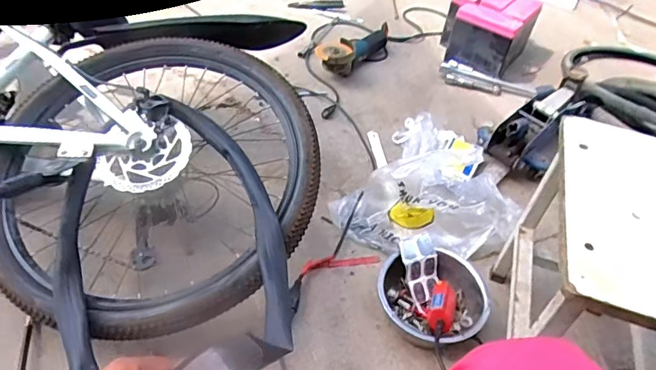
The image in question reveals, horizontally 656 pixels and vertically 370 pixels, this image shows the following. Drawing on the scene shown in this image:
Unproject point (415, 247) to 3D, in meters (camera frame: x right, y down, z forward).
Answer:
(0.156, 0.110, 0.891)

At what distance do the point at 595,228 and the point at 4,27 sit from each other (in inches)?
45.30

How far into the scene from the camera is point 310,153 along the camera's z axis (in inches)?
34.11

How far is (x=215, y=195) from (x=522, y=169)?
2.193ft

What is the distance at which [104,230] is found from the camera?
85.2cm

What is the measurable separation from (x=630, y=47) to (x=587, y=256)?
1.492 m

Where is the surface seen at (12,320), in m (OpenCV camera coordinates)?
(-0.499, 0.215, 0.792)

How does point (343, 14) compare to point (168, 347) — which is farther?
point (343, 14)

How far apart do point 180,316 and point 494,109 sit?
3.191 feet

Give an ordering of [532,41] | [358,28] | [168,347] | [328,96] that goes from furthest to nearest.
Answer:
[532,41] > [358,28] > [328,96] > [168,347]

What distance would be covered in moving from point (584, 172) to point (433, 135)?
0.562m

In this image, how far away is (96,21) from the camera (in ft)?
3.501

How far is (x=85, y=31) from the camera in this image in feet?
3.554

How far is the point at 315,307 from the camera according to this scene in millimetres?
873

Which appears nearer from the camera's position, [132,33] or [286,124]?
[286,124]

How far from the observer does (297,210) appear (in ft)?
2.659

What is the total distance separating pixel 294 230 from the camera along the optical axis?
0.800 meters

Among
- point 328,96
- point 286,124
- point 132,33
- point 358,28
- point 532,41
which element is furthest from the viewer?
point 532,41

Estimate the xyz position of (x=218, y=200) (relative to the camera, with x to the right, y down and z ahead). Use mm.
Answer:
(-209, 29, 956)

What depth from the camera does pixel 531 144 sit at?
1.138 m

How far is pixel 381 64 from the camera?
145.3cm

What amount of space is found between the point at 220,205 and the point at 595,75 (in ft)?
4.123

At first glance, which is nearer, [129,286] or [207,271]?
[129,286]
